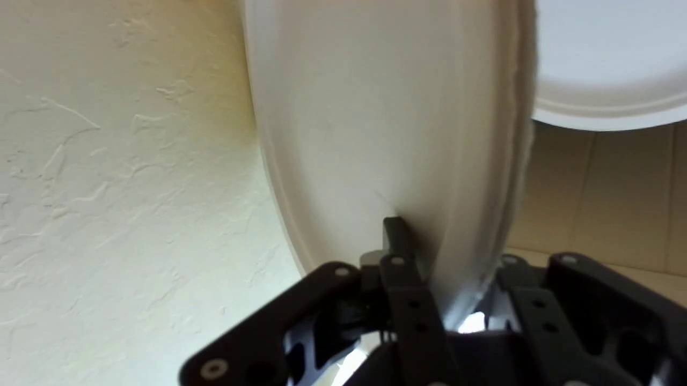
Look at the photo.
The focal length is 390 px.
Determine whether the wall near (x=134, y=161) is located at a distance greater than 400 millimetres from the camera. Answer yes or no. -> No
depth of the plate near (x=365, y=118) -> Approximately 18.9 centimetres
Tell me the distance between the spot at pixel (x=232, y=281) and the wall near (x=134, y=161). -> Approximately 12.1 centimetres
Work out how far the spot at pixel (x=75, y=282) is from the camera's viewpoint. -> Approximately 21.9 centimetres
